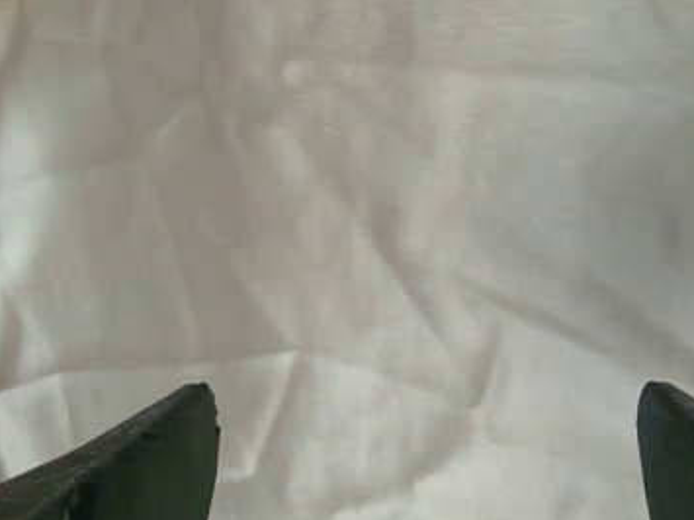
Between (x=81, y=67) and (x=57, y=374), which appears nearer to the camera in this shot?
(x=81, y=67)

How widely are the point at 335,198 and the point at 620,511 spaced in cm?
10.0

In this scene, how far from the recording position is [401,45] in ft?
0.61

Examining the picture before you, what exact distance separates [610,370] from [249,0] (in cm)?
12.4

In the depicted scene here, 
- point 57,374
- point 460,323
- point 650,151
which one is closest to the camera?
point 650,151

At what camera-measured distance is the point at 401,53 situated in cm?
18.5

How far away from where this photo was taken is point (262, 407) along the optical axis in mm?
257

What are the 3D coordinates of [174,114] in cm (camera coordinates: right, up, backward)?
(-4.7, 4.1, -24.5)

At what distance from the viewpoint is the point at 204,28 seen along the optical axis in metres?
0.23

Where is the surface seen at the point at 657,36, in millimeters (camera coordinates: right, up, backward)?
(55, 40, -146)

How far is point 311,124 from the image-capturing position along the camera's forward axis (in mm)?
210

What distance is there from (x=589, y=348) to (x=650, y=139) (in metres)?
0.05

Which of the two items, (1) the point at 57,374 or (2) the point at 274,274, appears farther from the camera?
(1) the point at 57,374

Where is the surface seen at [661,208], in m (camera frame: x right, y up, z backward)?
(0.060, 0.010, -0.154)

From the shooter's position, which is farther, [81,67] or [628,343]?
[81,67]

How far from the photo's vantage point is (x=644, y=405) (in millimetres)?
150

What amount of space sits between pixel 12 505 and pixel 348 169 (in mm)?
127

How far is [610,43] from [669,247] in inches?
1.56

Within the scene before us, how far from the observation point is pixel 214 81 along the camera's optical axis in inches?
9.06

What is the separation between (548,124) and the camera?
166 millimetres

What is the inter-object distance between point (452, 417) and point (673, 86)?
0.10 meters

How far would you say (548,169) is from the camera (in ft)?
0.55

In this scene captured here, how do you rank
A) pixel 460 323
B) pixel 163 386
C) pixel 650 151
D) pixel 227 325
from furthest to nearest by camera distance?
1. pixel 163 386
2. pixel 227 325
3. pixel 460 323
4. pixel 650 151
